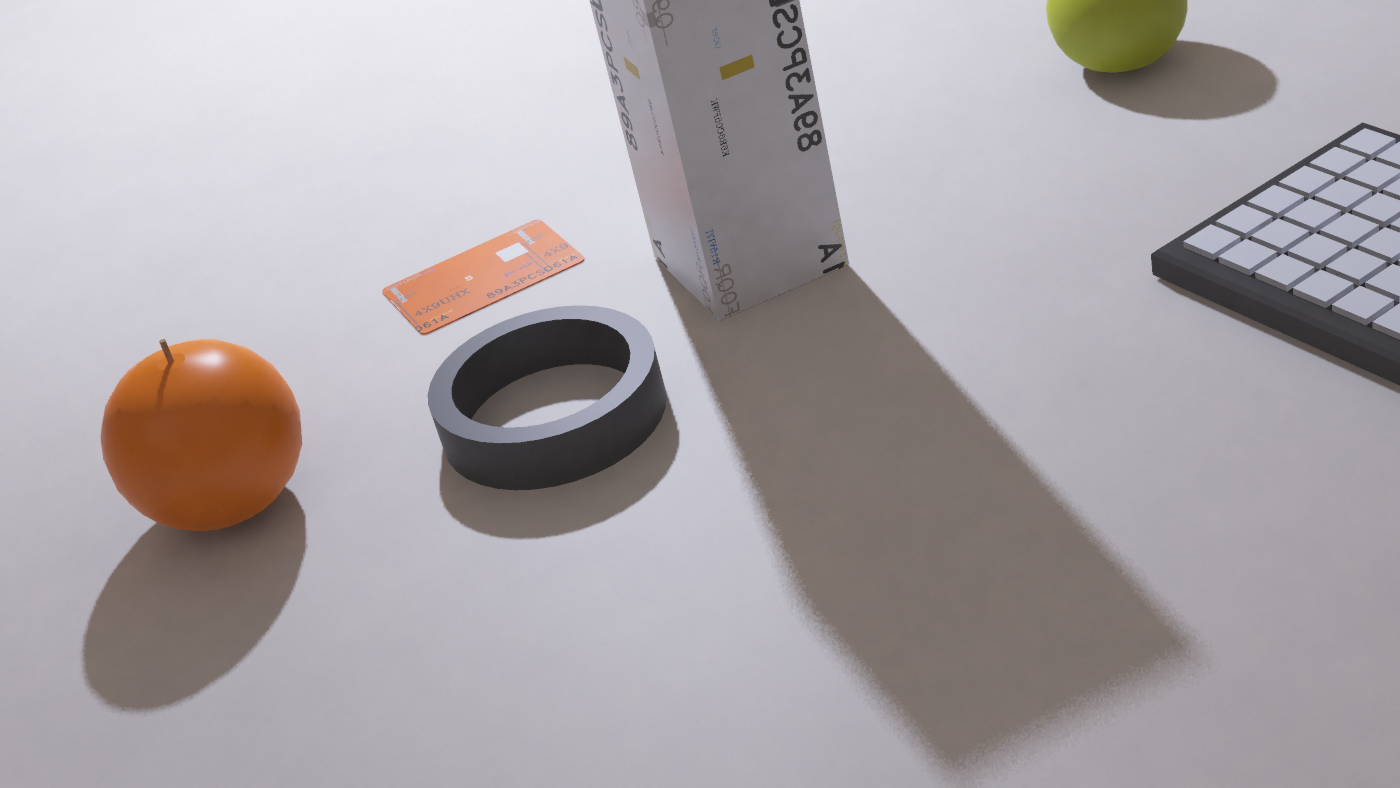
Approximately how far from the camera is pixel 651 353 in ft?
2.693

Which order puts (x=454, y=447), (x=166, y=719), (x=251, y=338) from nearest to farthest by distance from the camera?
(x=166, y=719)
(x=454, y=447)
(x=251, y=338)

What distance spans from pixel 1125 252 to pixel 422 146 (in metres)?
0.403

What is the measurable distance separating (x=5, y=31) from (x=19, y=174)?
237mm

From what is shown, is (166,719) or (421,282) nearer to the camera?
(166,719)

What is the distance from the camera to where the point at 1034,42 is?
3.372ft

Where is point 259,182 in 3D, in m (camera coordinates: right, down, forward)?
(-0.237, -0.114, 1.078)

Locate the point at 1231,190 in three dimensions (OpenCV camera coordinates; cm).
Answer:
(23.3, -8.9, 87.7)

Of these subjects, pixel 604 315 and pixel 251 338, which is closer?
pixel 604 315

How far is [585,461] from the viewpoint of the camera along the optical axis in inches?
31.40

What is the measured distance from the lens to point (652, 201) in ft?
2.931

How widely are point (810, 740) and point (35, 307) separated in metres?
0.539

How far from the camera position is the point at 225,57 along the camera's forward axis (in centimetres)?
122.9

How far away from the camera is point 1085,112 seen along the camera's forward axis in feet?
3.144

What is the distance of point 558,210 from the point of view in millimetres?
986

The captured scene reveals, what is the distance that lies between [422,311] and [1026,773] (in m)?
0.413

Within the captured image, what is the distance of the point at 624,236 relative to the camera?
952mm

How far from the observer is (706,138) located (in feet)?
2.717

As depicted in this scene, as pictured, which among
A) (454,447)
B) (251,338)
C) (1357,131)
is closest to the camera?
(454,447)

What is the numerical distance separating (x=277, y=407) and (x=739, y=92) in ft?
0.745

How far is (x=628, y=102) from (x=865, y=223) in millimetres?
128

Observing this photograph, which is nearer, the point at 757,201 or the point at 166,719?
the point at 166,719

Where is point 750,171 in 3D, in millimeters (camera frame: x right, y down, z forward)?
(21, -94, 845)
